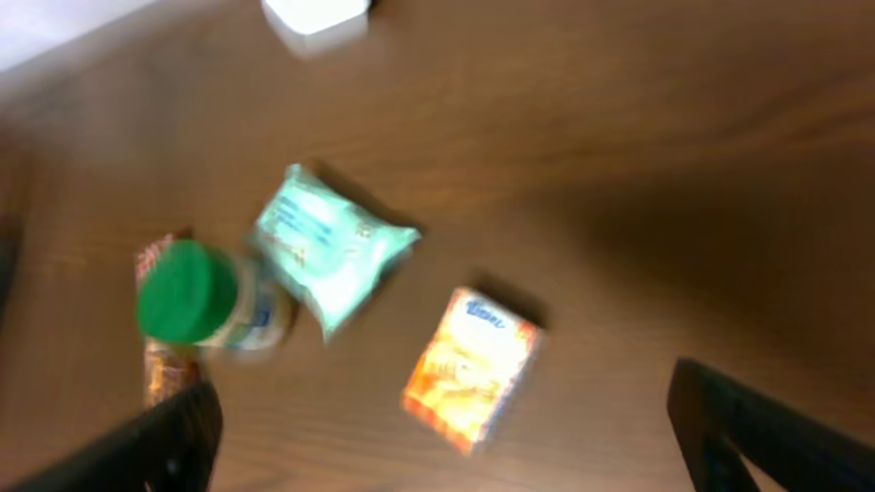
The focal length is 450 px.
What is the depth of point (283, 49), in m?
0.429
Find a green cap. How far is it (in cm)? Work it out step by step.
Location: (186, 298)
Edge pixels: (165, 340), (211, 249)
Apparent span = sqrt((211 - 165)^2 + (340 - 249)^2) = 102 px
Real span: about 6.1 cm
Depth = focal length * real span / apparent span = 450 * 6.1 / 102 = 26.9 cm
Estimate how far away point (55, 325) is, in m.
0.443
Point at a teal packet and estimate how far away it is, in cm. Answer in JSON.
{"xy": [330, 246], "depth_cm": 30.4}
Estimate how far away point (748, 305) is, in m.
0.227
